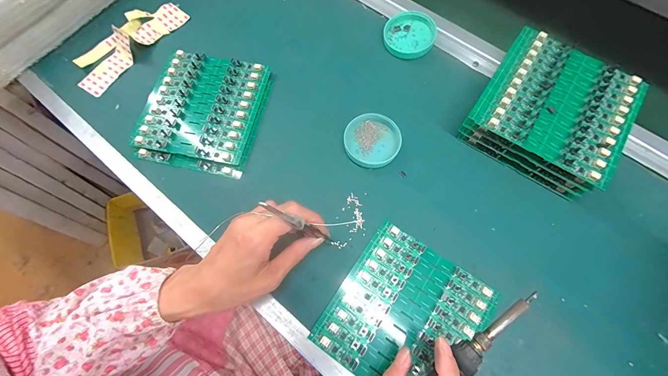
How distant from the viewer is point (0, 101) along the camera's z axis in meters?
0.62

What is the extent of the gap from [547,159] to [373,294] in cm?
22.0

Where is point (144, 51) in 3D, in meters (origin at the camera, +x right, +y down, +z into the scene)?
(-0.258, -0.186, 0.409)

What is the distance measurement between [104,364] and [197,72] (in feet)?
1.06

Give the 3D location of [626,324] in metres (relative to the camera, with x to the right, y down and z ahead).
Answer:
(0.275, 0.128, 0.286)

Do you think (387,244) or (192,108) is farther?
(192,108)

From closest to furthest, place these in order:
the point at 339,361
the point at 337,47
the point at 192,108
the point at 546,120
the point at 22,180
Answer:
the point at 339,361 < the point at 546,120 < the point at 192,108 < the point at 337,47 < the point at 22,180

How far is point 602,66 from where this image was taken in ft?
1.06

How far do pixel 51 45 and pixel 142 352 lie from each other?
423 millimetres

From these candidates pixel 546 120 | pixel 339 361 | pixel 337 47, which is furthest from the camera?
pixel 337 47

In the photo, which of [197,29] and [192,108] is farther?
[197,29]

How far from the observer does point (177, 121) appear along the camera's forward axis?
0.36 metres

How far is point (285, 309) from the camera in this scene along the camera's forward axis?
0.30 meters

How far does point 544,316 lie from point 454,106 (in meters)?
0.25

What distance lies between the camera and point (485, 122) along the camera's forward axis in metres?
0.31

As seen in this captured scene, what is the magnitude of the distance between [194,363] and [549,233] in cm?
44.0

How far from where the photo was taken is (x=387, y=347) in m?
0.28

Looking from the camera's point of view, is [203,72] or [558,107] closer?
[558,107]

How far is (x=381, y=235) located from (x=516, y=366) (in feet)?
0.56

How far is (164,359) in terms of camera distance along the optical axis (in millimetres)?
378

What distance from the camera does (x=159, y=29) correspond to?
0.42 m

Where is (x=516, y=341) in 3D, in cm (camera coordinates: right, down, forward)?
(17.2, 14.4, 28.7)

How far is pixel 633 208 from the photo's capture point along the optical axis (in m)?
0.33
